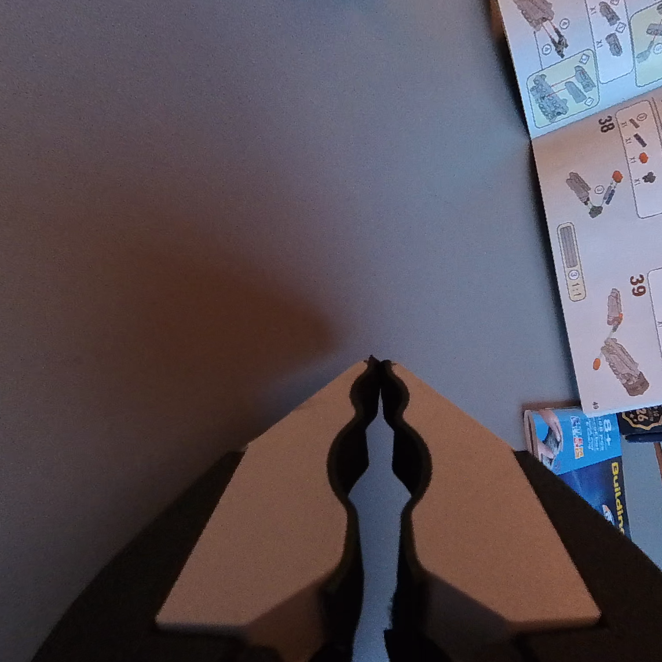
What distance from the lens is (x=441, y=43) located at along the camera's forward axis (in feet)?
0.845

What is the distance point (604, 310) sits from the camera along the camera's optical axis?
270 millimetres

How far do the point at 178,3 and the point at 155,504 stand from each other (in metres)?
0.141

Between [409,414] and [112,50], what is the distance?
0.120 metres

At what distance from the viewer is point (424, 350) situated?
0.190 m

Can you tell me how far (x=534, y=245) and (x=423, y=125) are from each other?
10.6 centimetres

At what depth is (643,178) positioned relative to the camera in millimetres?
267

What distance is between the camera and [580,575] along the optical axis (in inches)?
2.41

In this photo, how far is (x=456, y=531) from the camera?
0.071 m

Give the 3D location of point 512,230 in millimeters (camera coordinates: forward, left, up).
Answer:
(268, -106, 55)

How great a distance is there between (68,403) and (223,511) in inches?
1.93

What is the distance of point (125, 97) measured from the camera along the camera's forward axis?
0.452ft

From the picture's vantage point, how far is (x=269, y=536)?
0.075 meters

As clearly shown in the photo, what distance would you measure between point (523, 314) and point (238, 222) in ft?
0.564

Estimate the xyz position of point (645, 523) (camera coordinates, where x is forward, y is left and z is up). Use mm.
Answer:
(309, -240, -146)

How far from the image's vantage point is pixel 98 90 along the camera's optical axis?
0.134 meters

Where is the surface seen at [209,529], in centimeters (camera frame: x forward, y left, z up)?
(7.7, 2.0, -3.4)
